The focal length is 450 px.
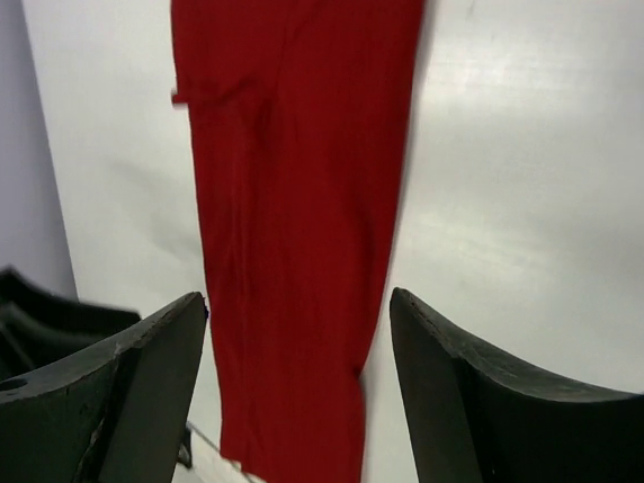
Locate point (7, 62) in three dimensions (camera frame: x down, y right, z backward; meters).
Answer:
(-0.256, -0.450, -0.620)

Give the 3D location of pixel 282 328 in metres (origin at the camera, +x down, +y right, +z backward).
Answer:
(0.076, -0.035, -0.389)

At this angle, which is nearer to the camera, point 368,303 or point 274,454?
point 368,303

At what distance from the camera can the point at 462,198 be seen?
0.259m

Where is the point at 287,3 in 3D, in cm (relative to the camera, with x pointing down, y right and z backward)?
(-15.6, -2.3, -29.0)

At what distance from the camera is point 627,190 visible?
20.3cm

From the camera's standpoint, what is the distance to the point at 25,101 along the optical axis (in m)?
0.651

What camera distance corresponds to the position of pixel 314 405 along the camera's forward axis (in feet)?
1.278

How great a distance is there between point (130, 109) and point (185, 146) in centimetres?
10.9

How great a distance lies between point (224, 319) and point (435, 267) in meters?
0.249

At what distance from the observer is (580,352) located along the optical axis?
0.236 metres

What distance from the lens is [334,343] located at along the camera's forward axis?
351mm

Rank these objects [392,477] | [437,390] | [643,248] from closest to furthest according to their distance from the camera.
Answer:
[437,390], [643,248], [392,477]

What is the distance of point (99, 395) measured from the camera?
0.075 meters

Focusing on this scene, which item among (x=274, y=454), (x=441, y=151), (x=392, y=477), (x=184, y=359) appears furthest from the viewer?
(x=274, y=454)

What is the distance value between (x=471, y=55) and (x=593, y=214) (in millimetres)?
101

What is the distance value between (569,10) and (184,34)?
0.947 feet

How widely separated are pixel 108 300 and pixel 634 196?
68.3 centimetres

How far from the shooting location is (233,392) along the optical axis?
0.482 meters

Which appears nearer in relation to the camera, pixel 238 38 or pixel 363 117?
pixel 363 117

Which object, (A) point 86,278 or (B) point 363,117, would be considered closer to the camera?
(B) point 363,117

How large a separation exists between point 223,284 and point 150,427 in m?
0.348

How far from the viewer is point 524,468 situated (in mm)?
59
